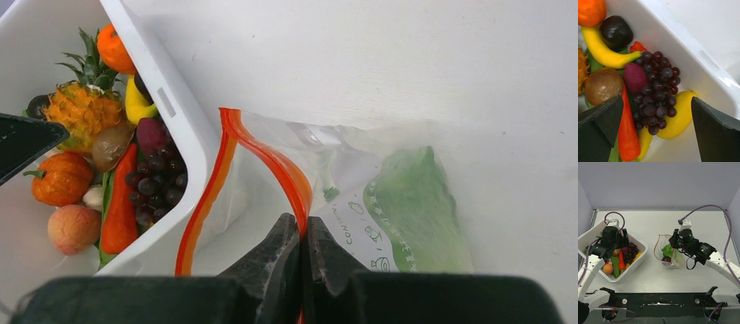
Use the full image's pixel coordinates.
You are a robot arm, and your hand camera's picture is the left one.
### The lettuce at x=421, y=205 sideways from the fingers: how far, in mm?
Right 120 millimeters.

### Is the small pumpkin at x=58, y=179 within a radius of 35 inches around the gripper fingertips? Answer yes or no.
Yes.

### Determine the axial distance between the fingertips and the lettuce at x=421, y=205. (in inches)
About 4.5 inches.

